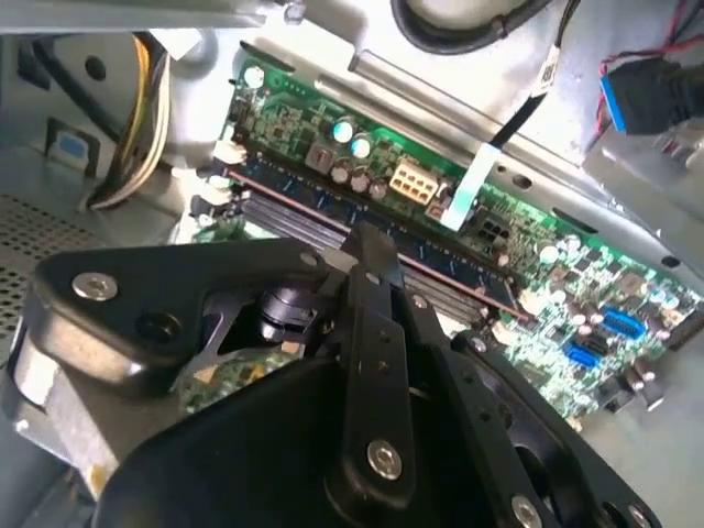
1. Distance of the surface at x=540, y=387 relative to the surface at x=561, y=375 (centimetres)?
around 1.3 cm
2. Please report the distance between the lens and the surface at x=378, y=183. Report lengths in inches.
around 7.2 in
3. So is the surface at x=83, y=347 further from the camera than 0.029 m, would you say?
yes
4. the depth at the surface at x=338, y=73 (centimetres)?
around 18.3 cm
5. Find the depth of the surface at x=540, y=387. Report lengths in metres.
around 0.240 m
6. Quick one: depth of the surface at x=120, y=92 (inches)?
around 7.8 in
